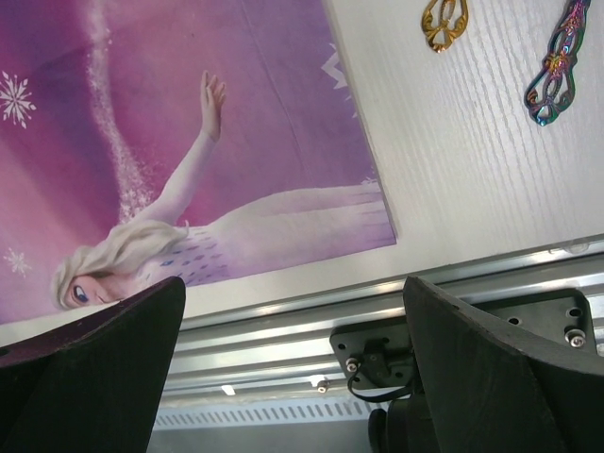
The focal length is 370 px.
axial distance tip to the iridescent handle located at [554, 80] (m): 0.124
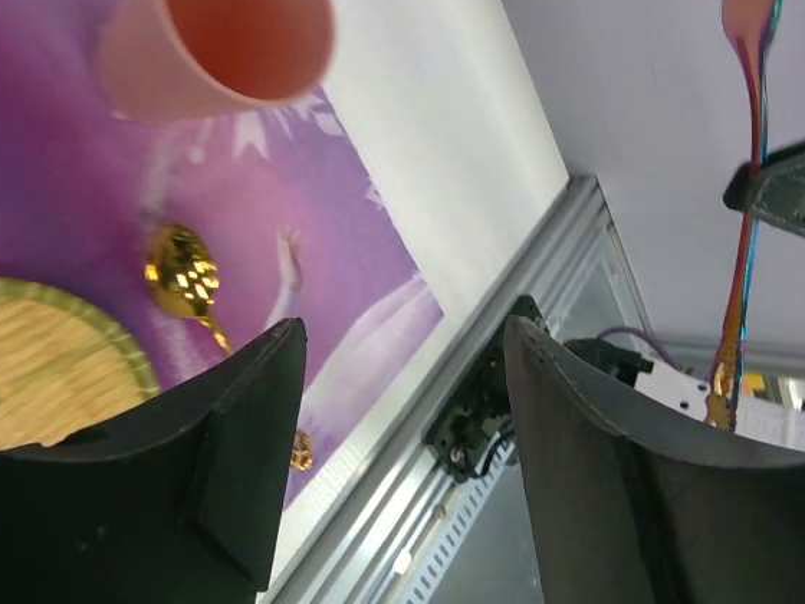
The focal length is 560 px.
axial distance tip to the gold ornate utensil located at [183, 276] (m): 0.119
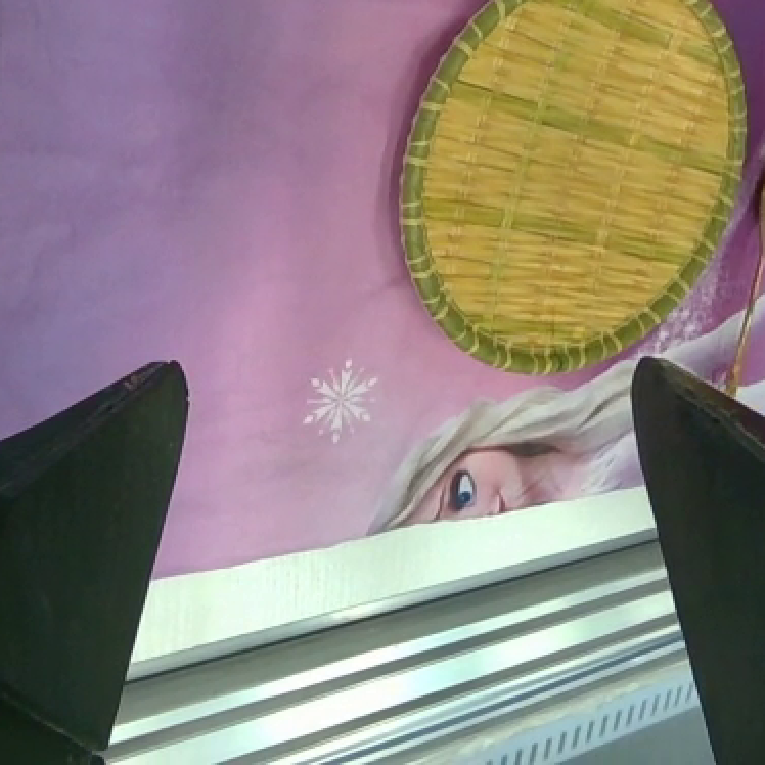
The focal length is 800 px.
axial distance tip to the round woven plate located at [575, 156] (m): 0.182
